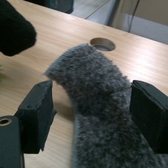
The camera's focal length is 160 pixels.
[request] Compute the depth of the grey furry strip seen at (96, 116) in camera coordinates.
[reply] Roughly 15.6 cm.
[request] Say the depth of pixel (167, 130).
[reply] Roughly 7.1 cm.
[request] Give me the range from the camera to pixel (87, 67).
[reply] Roughly 14.7 cm.
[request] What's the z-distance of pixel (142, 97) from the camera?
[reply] Roughly 8.5 cm.
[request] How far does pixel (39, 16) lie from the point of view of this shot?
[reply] Roughly 35.5 cm.
